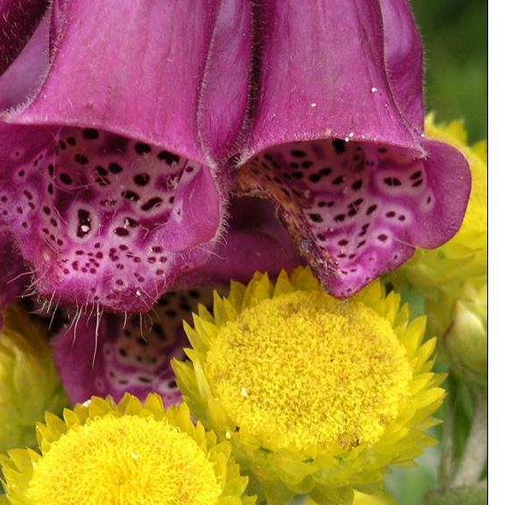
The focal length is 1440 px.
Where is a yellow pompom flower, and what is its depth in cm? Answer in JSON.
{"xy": [312, 384], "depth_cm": 12.9}
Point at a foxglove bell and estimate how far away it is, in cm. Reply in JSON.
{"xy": [129, 90], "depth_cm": 12.1}
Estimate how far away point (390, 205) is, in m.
0.135
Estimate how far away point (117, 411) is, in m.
0.131
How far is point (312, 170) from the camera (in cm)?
13.5
